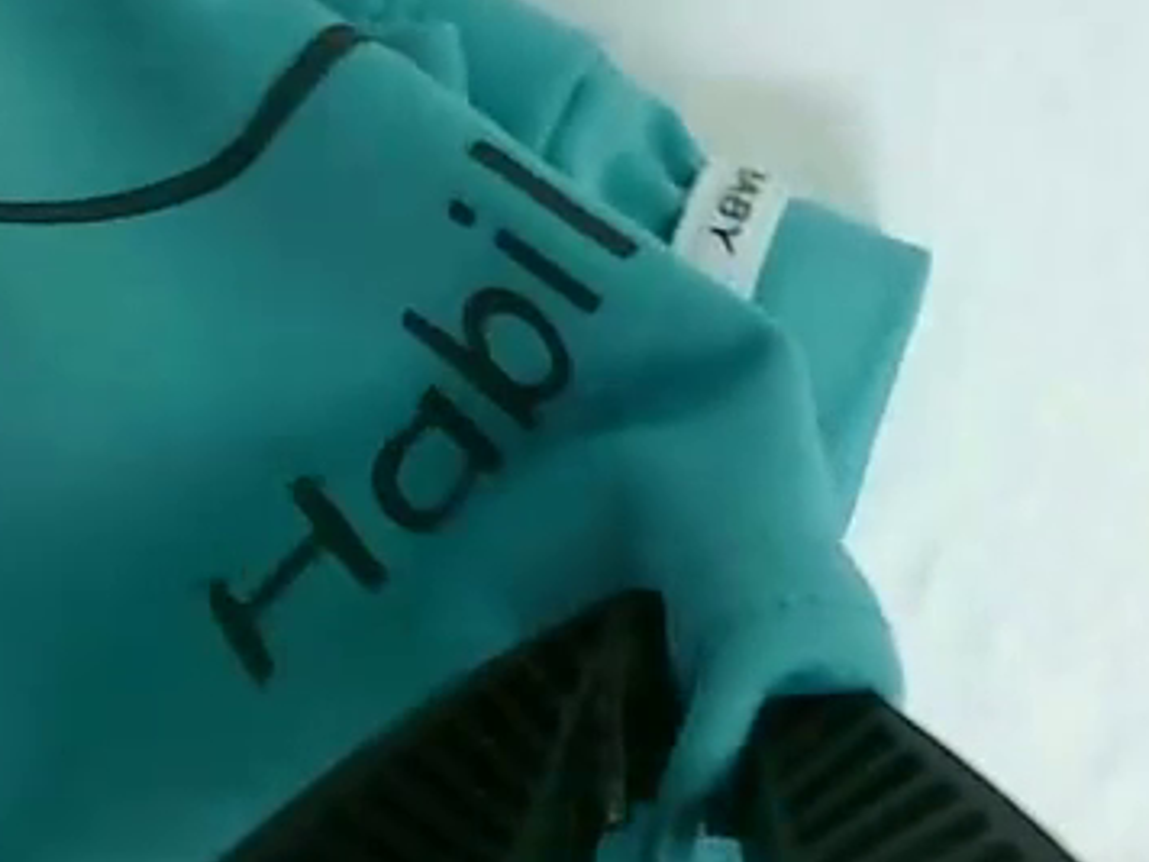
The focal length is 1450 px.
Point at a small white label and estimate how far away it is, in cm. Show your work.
Pixel: (734, 217)
Edge pixels: (684, 207), (771, 241)
Apparent span = sqrt((771 - 684)**2 + (241 - 207)**2) = 93 px
Physical span ~ 1.0 cm
Distance from the camera = focal length * physical span / apparent span = 1450 * 1.0 / 93 = 15.6 cm
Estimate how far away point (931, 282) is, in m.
0.179
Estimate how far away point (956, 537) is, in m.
0.186
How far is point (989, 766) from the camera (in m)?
0.194
